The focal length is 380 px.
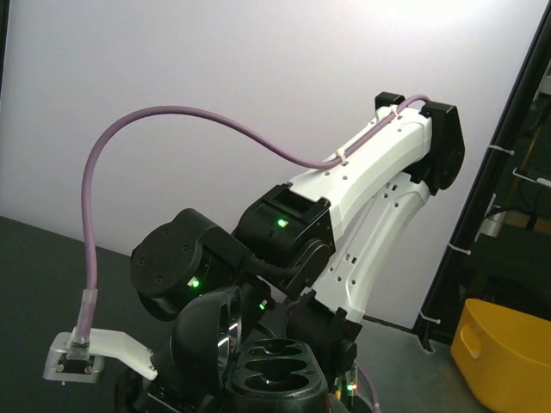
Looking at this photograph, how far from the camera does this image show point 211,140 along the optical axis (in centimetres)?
73.3

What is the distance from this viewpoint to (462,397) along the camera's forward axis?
613mm

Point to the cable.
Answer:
(89, 224)

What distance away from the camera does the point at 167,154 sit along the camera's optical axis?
0.745 m

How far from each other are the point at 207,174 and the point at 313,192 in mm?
443

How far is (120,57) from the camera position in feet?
2.361

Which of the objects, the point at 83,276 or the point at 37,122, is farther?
the point at 37,122

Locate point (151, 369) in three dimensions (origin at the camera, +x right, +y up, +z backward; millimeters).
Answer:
(-91, -119, -272)

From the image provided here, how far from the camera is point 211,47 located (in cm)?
70.1

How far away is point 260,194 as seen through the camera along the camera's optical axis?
0.746 meters

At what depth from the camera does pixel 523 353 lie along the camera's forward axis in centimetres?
72.8

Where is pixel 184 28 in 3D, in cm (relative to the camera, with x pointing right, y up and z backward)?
(-17.0, 33.2, -69.9)

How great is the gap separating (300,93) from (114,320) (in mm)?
501

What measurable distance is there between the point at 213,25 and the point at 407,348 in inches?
28.05

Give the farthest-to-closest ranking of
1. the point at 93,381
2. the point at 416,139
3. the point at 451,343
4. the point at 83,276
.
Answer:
the point at 451,343 > the point at 83,276 > the point at 416,139 > the point at 93,381

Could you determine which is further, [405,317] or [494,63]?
[405,317]

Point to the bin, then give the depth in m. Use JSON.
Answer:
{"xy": [528, 370], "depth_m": 0.546}

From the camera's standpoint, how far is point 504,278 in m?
0.752

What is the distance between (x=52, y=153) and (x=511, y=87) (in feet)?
2.943
